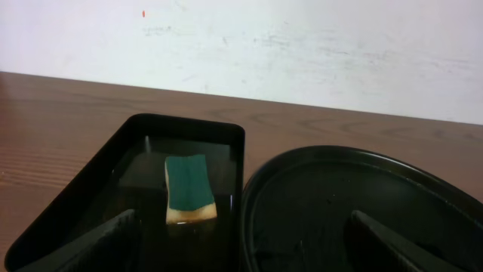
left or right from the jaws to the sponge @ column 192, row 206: left
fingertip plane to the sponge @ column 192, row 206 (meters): 0.138
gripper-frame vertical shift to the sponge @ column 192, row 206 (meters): 0.116 down
